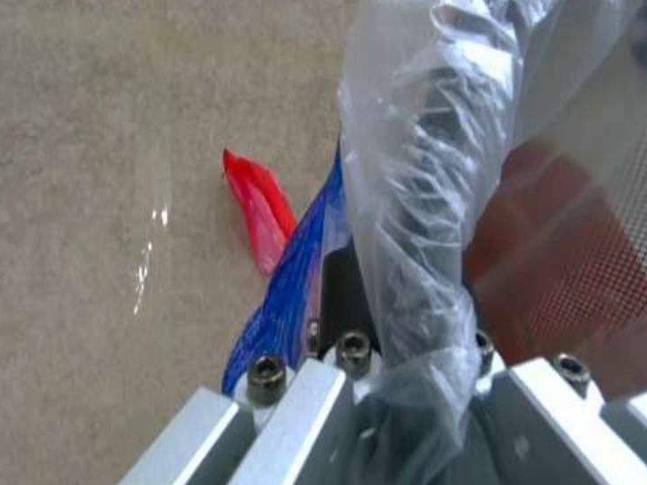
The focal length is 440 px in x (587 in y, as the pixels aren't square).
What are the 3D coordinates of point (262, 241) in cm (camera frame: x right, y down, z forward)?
(-7.0, -0.1, 51.6)

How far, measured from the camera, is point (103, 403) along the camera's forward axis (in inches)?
16.46

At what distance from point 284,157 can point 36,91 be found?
30.7 cm

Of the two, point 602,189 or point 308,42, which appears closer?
point 602,189

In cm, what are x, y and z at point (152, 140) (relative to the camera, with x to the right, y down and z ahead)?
(-21.5, -9.7, 56.3)

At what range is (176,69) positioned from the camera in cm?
62.6

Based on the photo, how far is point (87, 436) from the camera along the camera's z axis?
15.86 inches

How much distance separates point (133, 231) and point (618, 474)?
0.511m

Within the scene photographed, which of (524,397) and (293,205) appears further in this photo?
(293,205)

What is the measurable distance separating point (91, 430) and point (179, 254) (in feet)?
0.529

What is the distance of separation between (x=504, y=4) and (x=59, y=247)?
19.43 inches

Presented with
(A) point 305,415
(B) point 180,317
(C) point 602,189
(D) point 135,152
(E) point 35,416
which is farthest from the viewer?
(D) point 135,152

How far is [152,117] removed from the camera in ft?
1.898

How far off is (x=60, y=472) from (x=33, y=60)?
15.62 inches

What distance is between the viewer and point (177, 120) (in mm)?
588

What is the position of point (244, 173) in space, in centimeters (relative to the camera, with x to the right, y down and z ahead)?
(-9.3, -6.2, 52.7)

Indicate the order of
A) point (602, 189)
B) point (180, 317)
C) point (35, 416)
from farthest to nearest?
1. point (180, 317)
2. point (35, 416)
3. point (602, 189)

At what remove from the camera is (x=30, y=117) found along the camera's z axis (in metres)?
0.532

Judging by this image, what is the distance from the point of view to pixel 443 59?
9.4cm

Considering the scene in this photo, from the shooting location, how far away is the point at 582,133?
0.572 ft

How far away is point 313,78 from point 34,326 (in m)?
0.453

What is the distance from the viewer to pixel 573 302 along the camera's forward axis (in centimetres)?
20.9

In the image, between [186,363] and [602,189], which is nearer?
[602,189]
